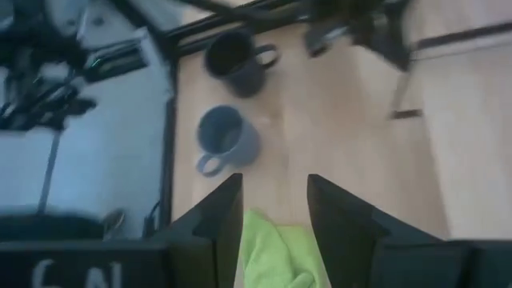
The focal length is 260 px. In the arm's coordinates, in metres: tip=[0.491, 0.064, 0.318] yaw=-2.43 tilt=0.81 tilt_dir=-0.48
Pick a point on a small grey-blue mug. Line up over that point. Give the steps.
Small grey-blue mug: at (228, 136)
Where the gripper would land: (341, 232)
Error right in the image ≈ -0.183 m
Error up in the image ≈ 0.174 m
Image right, in the arm's axes = (cos(yaw), sin(yaw)) = (cos(-2.43), sin(-2.43)) = (-0.757, -0.653)
Image up, in the arm's axes = (-sin(yaw), cos(yaw)) = (0.653, -0.757)
Move = error right × image right + error up × image up = -0.183 × (-0.757, -0.653) + 0.174 × (0.653, -0.757) = (0.252, -0.012) m
New position = tip + move = (0.491, 0.064) + (0.252, -0.012) = (0.743, 0.052) m
Length of the move = √(0.252² + (-0.012)²) = 0.252 m
Already lined up (within 0.02 m)? 0.252 ≥ 0.02, so no
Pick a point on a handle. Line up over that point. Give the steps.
Handle: at (269, 47)
Where the gripper would land: (341, 232)
Error right in the image ≈ -0.087 m
Error up in the image ≈ 0.320 m
Image right, in the arm's axes = (cos(yaw), sin(yaw)) = (cos(-2.43), sin(-2.43)) = (-0.757, -0.653)
Image up, in the arm's axes = (-sin(yaw), cos(yaw)) = (0.653, -0.757)
Move = error right × image right + error up × image up = -0.087 × (-0.757, -0.653) + 0.320 × (0.653, -0.757) = (0.275, -0.185) m
New position = tip + move = (0.491, 0.064) + (0.275, -0.185) = (0.766, -0.121) m
Length of the move = √(0.275² + (-0.185)²) = 0.331 m
Already lined up (within 0.02 m)? 0.331 ≥ 0.02, so no
